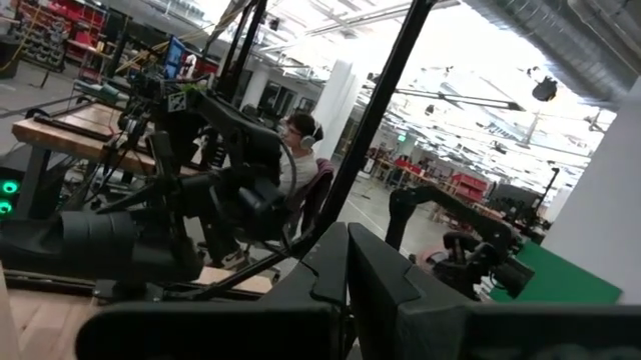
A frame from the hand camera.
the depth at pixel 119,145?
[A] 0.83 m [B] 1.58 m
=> [B]
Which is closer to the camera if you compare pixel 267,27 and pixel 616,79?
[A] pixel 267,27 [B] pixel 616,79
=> [B]
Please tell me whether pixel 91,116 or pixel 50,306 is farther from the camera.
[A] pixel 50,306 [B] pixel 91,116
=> [B]
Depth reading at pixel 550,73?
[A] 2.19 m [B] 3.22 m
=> [B]
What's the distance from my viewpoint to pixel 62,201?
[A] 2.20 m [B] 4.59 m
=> [A]
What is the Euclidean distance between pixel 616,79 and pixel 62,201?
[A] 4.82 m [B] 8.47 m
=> [A]
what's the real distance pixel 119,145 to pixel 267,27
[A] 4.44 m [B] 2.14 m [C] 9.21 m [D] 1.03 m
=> [A]
